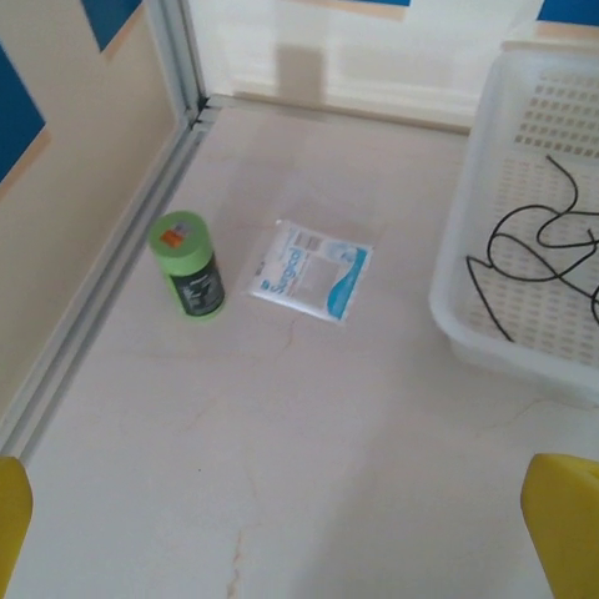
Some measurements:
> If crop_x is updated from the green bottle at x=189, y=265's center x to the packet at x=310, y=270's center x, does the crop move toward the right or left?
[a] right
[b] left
[a] right
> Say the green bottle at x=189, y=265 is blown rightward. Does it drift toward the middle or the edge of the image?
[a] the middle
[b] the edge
[a] the middle
